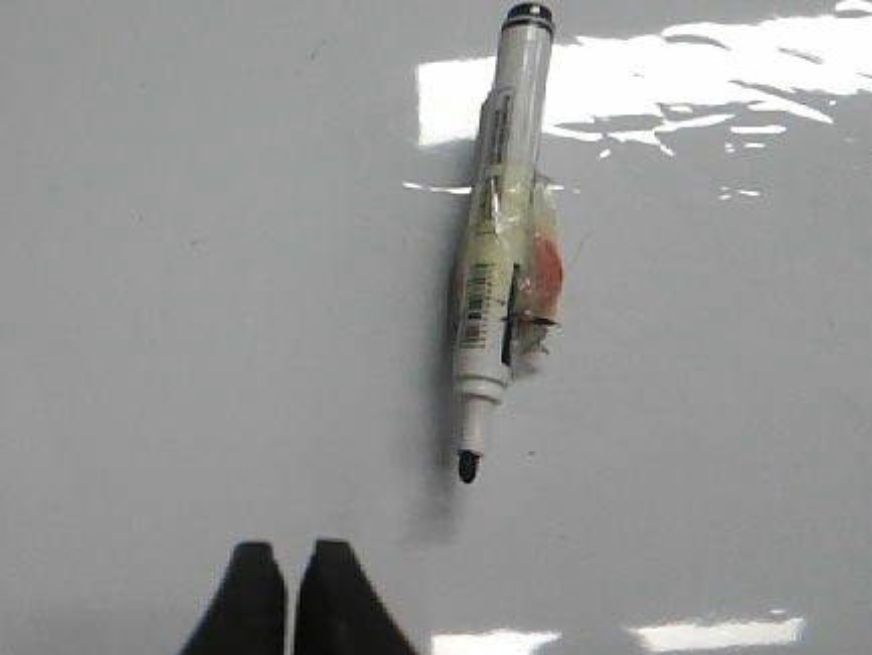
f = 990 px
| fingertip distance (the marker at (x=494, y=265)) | 6.3 inches |
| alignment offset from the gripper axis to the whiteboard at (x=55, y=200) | 2.7 inches to the left, 0.2 inches up |
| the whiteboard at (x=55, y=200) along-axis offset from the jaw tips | 7.7 inches |
